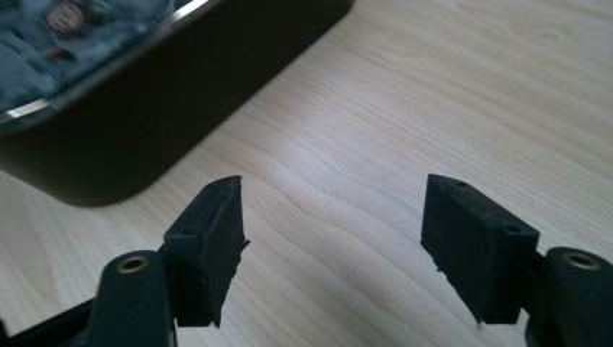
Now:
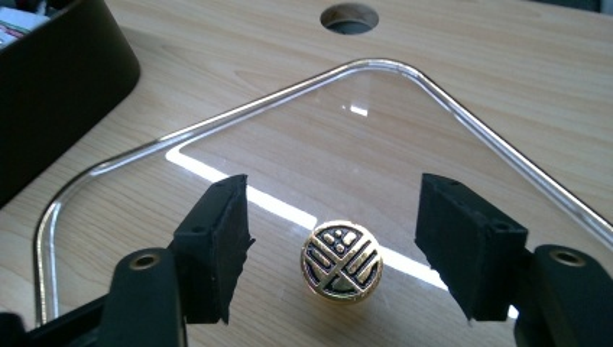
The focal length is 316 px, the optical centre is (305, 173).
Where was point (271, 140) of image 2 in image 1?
[511, 78]
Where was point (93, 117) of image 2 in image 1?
[321, 30]
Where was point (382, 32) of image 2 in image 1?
out of view
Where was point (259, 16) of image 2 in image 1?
out of view
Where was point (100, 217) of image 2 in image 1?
[342, 123]
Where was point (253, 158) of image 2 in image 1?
[494, 92]
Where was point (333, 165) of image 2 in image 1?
[590, 112]
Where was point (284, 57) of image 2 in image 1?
out of view
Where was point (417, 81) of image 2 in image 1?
out of view
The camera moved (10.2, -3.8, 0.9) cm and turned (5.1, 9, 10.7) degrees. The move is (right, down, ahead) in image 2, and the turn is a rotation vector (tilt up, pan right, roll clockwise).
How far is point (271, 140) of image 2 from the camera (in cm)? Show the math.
Same point in image 1: (511, 78)
Lens distortion: small
Without the rotation = (511, 78) rotated by (-5.1, -9, -10.7) degrees = (427, 86)
Disparity in x = 427 - 271 = 156 px
Pixels from centre = 427 - 305 = 122 px
Depth = (focal length · move right - pixels from centre · move ahead) / disparity = (316 · 10.2 - 122 · 0.9) / 156 = (3223.2 - 109.8) / 156 = 3113.4 / 156 = 20.0 cm
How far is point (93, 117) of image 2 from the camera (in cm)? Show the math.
Same point in image 1: (321, 30)
Lens distortion: small
Without the rotation = (321, 30) rotated by (-5.1, -9, -10.7) degrees = (248, 65)
Disparity in x = 248 - 93 = 155 px
Pixels from centre = 248 - 305 = -57 px
Depth = (focal length · move right - pixels from centre · move ahead) / disparity = (316 · 10.2 - (-57) · 0.9) / 155 = (3223.2 - (-51.3)) / 155 = 3274.5 / 155 = 21.1 cm
